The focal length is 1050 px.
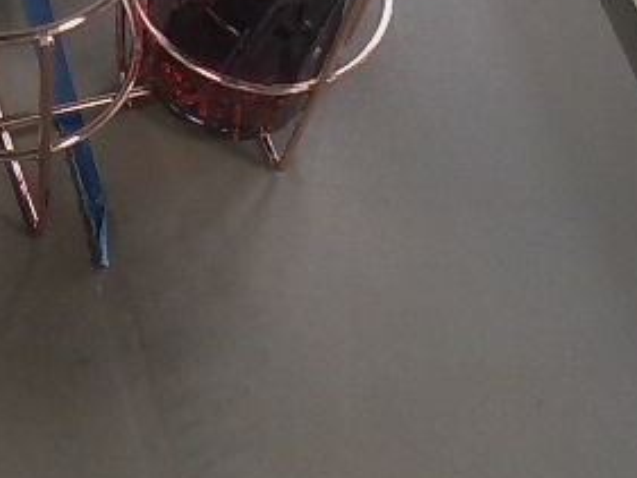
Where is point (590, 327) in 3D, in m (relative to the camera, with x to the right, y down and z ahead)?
(0.098, 0.032, 0.382)

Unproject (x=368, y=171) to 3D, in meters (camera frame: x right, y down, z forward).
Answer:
(0.018, -0.025, 0.387)

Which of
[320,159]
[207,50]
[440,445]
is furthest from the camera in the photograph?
[320,159]

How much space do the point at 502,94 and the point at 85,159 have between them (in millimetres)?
163

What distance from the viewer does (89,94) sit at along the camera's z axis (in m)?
0.374

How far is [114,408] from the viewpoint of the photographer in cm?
32.9

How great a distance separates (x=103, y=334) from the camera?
33.9 cm

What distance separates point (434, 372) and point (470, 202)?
0.069m

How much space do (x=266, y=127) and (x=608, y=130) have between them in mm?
141

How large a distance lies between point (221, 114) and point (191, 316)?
0.069 m

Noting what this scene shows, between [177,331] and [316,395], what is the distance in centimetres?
5.0

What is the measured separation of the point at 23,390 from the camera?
325mm

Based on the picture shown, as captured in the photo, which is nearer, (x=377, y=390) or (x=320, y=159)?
(x=377, y=390)

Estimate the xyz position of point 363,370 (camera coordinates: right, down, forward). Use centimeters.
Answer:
(1.5, 4.5, 35.5)

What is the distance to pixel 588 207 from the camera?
403 millimetres

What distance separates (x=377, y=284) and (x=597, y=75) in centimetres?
13.6

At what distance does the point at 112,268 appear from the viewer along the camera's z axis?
1.144ft

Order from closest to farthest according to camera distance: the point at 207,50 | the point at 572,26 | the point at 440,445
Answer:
1. the point at 207,50
2. the point at 440,445
3. the point at 572,26

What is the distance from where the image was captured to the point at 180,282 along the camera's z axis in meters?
0.352

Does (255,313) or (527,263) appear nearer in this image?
(255,313)

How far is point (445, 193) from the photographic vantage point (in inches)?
15.38

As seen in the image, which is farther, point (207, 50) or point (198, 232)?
point (198, 232)

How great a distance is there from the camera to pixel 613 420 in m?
0.368
